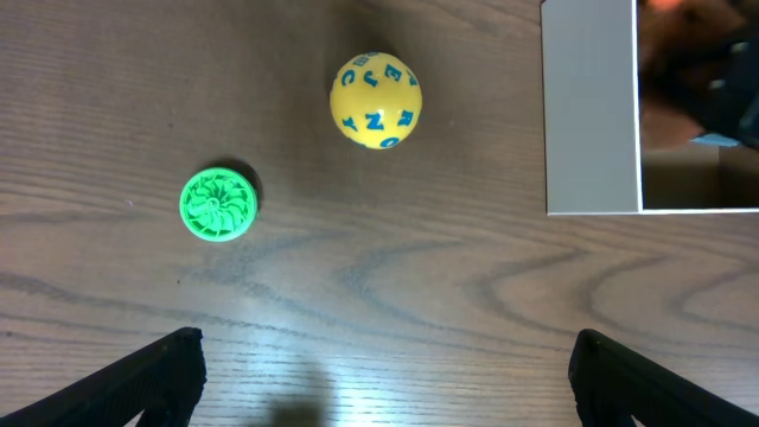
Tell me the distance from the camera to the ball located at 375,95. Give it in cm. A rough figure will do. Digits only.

25

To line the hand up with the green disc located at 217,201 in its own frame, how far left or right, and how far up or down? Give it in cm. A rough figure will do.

11 left, 4 down

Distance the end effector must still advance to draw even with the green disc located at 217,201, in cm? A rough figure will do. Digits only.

17

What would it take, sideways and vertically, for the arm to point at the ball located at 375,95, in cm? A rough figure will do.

0 left, 3 up

